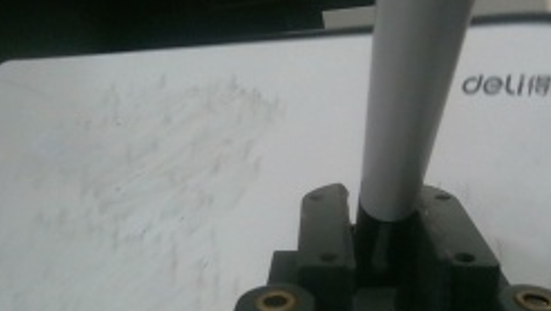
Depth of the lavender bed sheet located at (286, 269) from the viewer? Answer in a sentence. The camera can't see the lavender bed sheet from here.
Could you estimate how far the whiteboard located at (137, 209) is from the camera? Answer in a sentence. From where the picture was taken, the whiteboard located at (137, 209) is about 0.203 m away.
Report the depth value at the point at (384, 86). Answer in a sentence. The distance from the camera to the point at (384, 86) is 0.064 m.
The point at (144, 287) is how far from the point at (254, 177)? Answer in a sentence. A straight line from the point at (254, 177) to the point at (144, 287) would be 0.058 m long.
